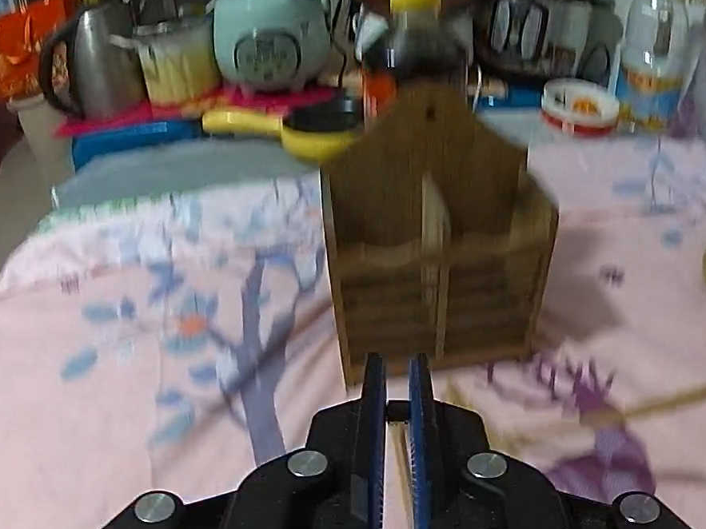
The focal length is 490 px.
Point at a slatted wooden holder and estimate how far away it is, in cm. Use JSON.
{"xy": [441, 225], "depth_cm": 28.8}
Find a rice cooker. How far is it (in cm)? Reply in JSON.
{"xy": [273, 41], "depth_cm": 76.3}
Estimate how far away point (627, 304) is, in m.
0.41
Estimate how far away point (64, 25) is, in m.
0.70
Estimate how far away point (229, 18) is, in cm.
75.6
